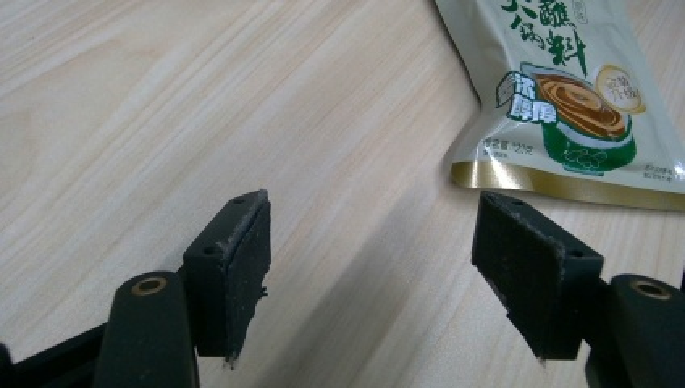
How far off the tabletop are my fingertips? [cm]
Roughly 2 centimetres.
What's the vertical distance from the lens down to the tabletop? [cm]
Roughly 13 centimetres.
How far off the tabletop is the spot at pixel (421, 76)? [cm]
Roughly 0 centimetres.
